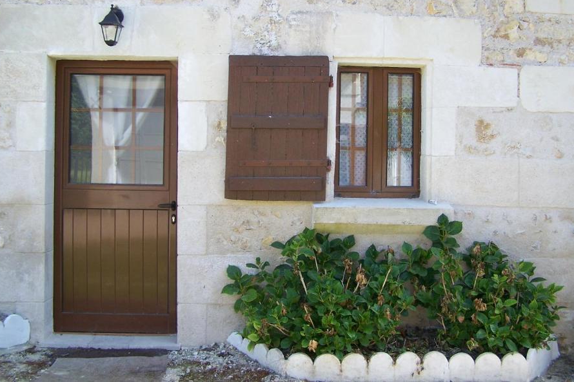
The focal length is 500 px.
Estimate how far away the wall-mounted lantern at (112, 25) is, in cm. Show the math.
Edges: (118, 7), (104, 42)
Real span ≈ 26.4 cm
Span in the image = √((118 − 104)² + (42 − 7)²) = 38 px
Depth = focal length × real span ÷ span in the image = 500 × 26.4 ÷ 38 = 347.4 cm
